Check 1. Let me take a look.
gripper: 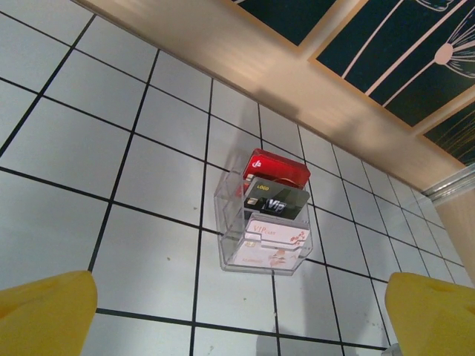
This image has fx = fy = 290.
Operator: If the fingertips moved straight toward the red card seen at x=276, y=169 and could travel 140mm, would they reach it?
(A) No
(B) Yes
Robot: (A)
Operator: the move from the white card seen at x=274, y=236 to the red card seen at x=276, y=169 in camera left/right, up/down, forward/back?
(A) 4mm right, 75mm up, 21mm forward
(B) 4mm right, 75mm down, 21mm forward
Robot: (A)
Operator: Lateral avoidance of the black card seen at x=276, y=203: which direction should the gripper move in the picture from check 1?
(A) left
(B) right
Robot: (A)
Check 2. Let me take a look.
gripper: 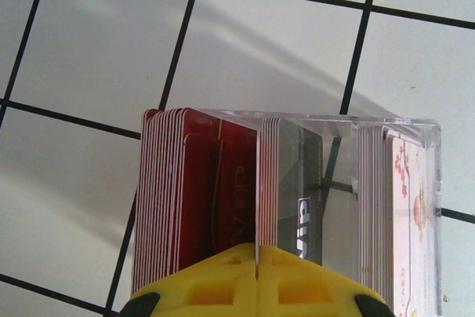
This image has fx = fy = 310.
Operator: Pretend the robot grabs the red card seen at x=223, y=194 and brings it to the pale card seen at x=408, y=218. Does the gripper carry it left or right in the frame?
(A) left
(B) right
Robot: (B)
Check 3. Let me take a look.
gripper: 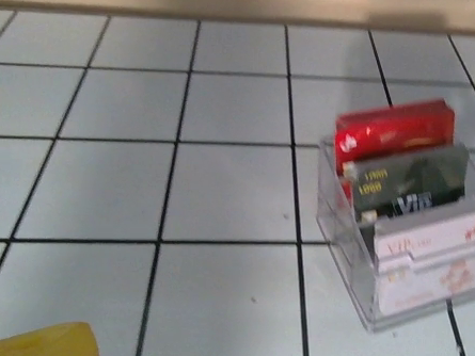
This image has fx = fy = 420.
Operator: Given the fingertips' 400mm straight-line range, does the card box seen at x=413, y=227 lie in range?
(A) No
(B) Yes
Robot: (B)
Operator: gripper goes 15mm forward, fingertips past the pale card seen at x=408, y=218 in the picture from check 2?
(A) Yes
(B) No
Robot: (B)
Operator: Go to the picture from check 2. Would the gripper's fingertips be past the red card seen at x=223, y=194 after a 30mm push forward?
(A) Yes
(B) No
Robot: (A)
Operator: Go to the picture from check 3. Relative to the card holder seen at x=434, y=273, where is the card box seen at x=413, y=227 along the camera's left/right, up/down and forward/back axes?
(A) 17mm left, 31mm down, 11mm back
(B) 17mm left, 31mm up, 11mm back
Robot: (B)
